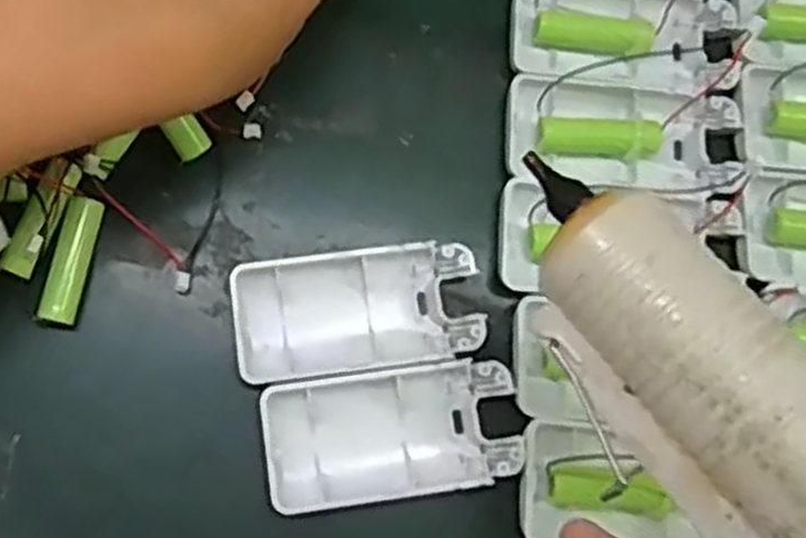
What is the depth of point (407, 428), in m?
0.33
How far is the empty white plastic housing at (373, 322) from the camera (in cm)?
34.4
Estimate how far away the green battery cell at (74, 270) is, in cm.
34.9
